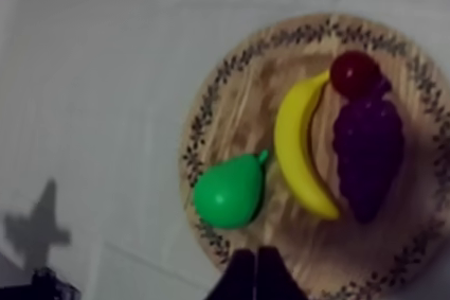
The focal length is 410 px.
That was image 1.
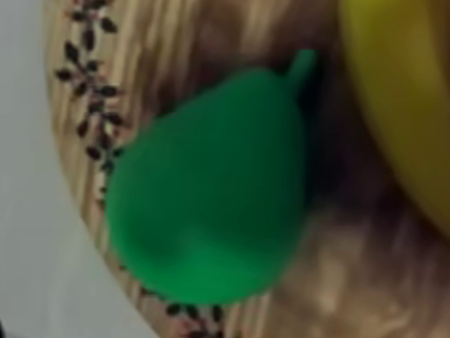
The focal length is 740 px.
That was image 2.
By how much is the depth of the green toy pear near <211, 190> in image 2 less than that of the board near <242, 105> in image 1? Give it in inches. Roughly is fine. 9 inches.
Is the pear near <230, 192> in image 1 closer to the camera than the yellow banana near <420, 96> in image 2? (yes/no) No.
